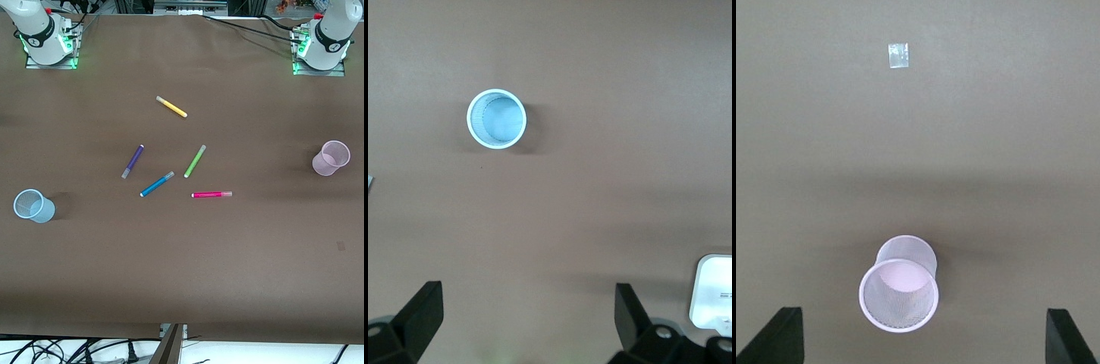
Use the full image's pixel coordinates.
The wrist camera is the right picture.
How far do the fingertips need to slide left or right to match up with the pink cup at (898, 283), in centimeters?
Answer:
left by 6.3 cm
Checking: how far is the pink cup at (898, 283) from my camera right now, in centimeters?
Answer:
55.6 cm
